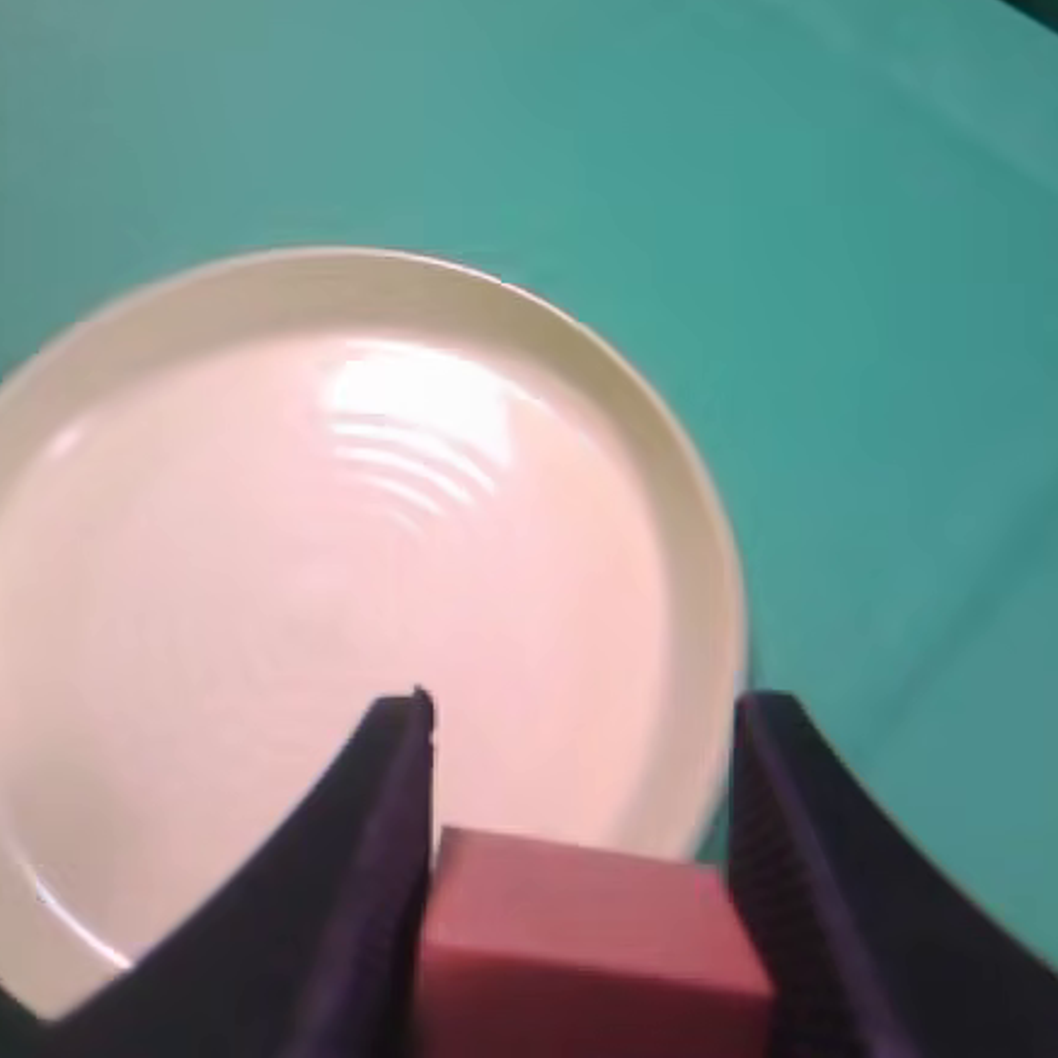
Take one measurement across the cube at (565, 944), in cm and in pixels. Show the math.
Actual span ~ 2.5 cm
Edge pixels: (420, 944), (749, 944)
Span in pixels = 749 - 420 = 329 px
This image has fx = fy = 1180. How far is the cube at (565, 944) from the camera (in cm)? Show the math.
Distance from the camera = focal length * actual span / span in pixels = 1180 * 2.5 / 329 = 9.0 cm
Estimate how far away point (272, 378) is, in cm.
30.8
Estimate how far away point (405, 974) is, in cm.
8.2
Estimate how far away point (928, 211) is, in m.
0.36
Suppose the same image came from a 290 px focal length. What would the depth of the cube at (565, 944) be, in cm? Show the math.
Distance from the camera = focal length * actual span / span in pixels = 290 * 2.5 / 329 = 2.2 cm
